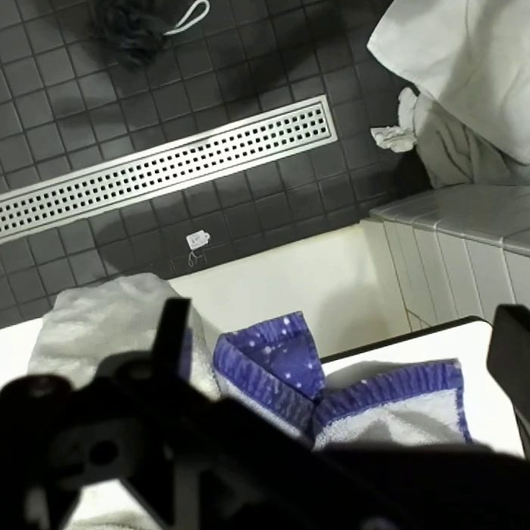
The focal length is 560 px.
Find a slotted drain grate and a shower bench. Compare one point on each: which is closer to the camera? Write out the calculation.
Slotted drain grate: pixel (60, 200), depth: about 90.7 cm
Shower bench: pixel (440, 346), depth: about 39.9 cm
Depths: 39.9 < 90.7
Closer: shower bench
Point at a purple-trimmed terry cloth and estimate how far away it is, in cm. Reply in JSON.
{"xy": [394, 390], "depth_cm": 38.2}
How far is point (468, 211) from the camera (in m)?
0.60
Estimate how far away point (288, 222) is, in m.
0.91
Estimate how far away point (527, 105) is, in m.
0.78
